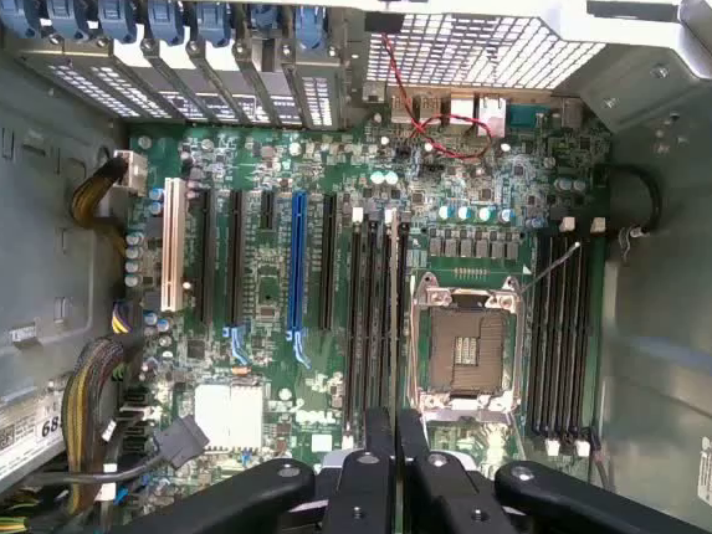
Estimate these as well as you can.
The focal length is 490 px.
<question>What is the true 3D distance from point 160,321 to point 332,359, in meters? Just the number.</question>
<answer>0.115</answer>
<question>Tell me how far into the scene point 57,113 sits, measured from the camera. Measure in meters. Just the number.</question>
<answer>0.255</answer>
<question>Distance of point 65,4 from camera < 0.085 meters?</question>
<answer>nope</answer>
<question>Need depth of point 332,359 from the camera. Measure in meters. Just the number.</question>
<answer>0.326</answer>
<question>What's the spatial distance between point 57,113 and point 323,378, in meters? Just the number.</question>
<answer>0.218</answer>
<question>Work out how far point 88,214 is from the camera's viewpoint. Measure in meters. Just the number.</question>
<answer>0.259</answer>
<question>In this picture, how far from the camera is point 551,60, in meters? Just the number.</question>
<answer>0.246</answer>
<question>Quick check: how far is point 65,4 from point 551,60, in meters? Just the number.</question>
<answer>0.220</answer>
